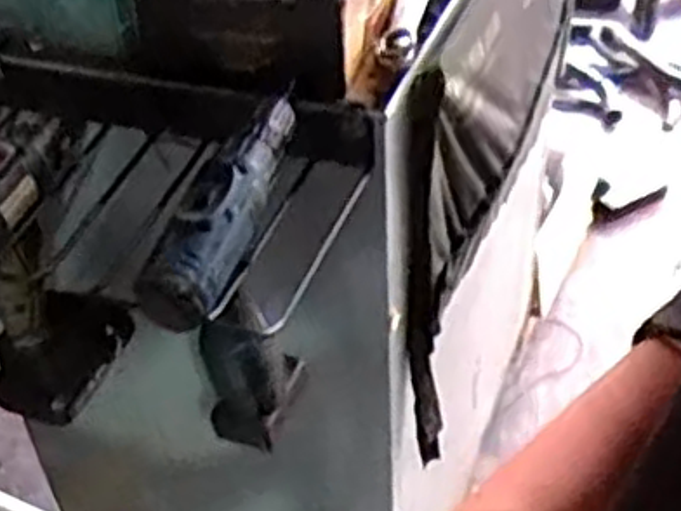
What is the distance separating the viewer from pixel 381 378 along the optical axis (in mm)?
1027

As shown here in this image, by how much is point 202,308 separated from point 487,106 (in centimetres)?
40.5

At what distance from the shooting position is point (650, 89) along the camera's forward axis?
8.287 feet

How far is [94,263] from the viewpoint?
810 mm

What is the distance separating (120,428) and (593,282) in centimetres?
119.0

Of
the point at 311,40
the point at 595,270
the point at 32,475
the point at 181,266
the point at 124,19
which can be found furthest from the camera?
the point at 595,270

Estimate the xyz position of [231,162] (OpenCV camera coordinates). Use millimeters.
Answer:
(-73, -62, 687)

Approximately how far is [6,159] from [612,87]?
80.04 inches

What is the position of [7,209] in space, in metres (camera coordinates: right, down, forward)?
(-0.239, -0.033, 0.728)

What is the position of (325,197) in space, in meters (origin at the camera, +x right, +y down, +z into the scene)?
(-0.011, -0.044, 0.770)

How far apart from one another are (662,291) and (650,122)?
0.547 m

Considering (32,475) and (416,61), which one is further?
(32,475)

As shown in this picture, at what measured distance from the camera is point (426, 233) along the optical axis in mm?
889

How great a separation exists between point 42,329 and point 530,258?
1134 millimetres

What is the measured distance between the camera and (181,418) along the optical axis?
1.038 m

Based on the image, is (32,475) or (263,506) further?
(32,475)

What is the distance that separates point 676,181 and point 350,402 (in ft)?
4.717

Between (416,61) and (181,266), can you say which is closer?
(181,266)

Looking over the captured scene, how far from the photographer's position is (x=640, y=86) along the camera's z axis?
2.535 m

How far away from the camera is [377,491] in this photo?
3.615 feet

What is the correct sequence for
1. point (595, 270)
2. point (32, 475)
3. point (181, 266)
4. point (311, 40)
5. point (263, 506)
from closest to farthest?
point (181, 266) → point (311, 40) → point (263, 506) → point (32, 475) → point (595, 270)

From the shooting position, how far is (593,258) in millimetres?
2034

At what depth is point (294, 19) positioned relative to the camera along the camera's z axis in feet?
2.461
